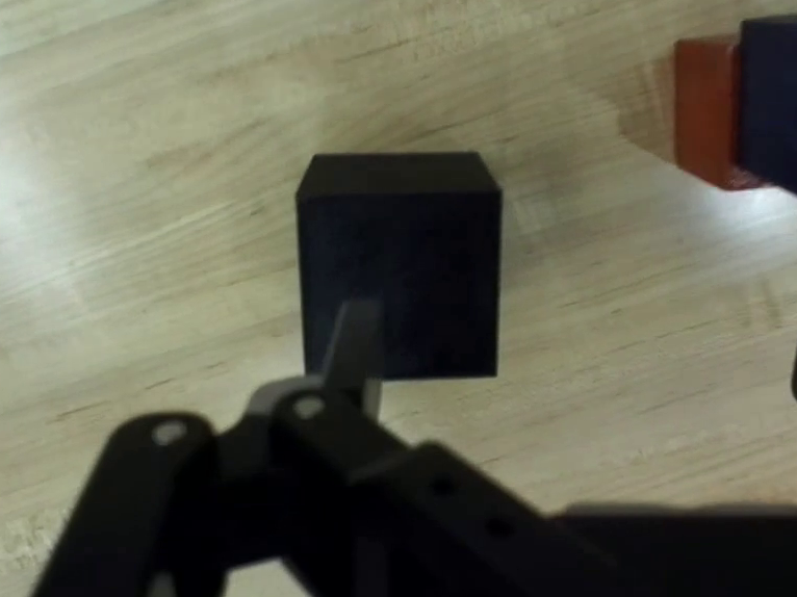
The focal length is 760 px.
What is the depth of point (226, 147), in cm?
30.2
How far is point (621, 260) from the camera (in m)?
0.326
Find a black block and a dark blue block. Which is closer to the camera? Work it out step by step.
Black block: at (396, 210), depth ≈ 24.3 cm
Dark blue block: at (786, 51), depth ≈ 22.0 cm
Depths: 22.0 < 24.3
Closer: dark blue block
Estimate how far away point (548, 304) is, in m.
0.330
